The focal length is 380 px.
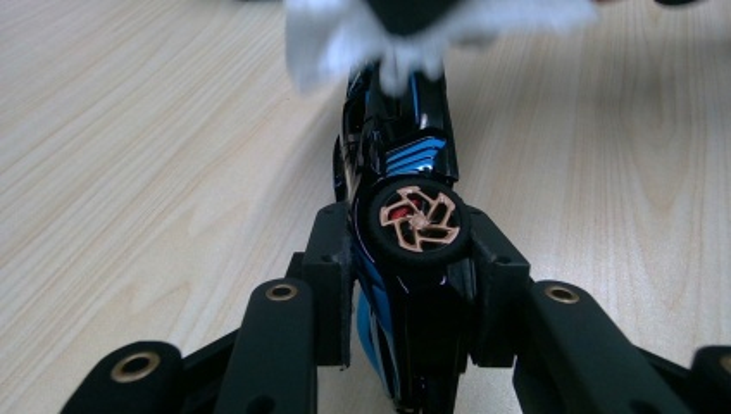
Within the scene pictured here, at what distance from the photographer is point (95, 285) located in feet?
0.49

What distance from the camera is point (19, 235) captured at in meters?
0.17

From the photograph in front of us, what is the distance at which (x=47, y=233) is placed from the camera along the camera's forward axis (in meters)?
0.17

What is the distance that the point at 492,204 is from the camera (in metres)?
0.16

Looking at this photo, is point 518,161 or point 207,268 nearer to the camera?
point 207,268

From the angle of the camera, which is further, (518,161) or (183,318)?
(518,161)

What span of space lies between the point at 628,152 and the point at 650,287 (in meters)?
0.07

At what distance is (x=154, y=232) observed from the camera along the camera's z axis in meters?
0.16

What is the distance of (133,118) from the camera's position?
0.21 m

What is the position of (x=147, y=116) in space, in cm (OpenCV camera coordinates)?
(-12.4, -5.2, 21.2)

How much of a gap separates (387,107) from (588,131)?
0.13 metres

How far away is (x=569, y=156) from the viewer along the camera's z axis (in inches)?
6.78

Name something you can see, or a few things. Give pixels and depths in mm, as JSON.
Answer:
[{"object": "gold-spoked wheel", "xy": [418, 223], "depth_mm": 71}, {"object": "wipe", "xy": [380, 35], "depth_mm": 101}]

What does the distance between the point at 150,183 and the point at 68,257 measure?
0.05m

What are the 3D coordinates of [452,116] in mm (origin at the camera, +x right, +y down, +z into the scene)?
(45, -47, 194)

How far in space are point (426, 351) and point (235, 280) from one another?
0.312 ft

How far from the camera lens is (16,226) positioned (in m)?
0.17

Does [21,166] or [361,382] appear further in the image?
[21,166]
